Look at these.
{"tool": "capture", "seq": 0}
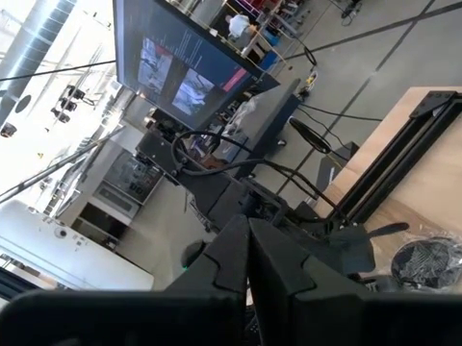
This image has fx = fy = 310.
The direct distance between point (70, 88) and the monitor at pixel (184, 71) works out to 367 cm.
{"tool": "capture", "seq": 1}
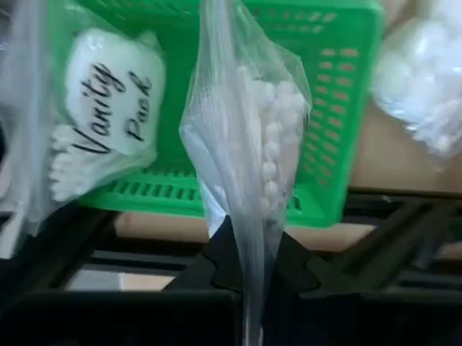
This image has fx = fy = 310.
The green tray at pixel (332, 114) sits 17 cm from the camera.
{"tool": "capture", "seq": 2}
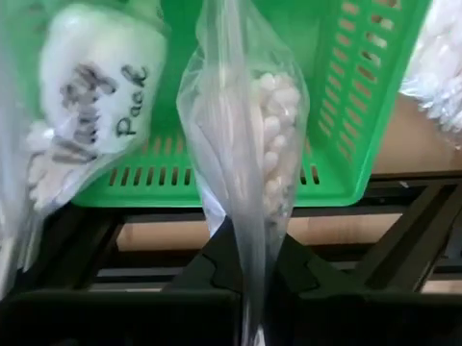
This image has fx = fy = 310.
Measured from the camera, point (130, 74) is 14 cm away.
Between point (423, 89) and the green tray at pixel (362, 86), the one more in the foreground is the green tray at pixel (362, 86).
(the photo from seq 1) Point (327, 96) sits 18 cm from the camera.
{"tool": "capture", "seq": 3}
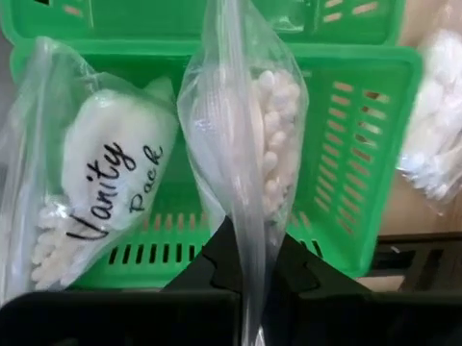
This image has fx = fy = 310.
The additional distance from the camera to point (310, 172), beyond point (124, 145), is 7 cm.
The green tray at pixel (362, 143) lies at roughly 15 cm from the camera.
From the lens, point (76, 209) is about 12 cm away.
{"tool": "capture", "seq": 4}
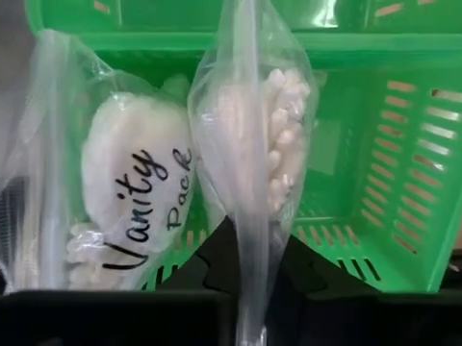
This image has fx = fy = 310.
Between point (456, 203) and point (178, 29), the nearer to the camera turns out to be point (456, 203).
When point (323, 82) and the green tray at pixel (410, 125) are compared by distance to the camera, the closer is the green tray at pixel (410, 125).
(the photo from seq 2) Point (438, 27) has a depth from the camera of 16 cm.
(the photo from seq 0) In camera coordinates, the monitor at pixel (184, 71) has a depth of 97 cm.
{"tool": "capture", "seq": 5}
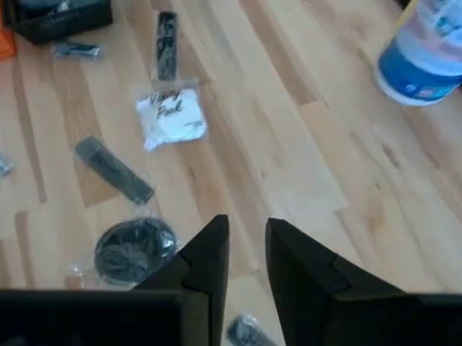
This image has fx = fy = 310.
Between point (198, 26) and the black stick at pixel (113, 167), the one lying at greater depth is point (198, 26).
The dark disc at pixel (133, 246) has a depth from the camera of 36 cm.
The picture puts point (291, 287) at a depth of 8 cm.
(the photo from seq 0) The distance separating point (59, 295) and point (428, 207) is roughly 56 cm.
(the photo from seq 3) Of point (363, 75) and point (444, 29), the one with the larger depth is point (444, 29).
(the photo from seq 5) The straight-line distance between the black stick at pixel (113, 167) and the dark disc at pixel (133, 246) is 11 cm.
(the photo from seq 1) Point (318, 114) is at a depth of 19 cm.
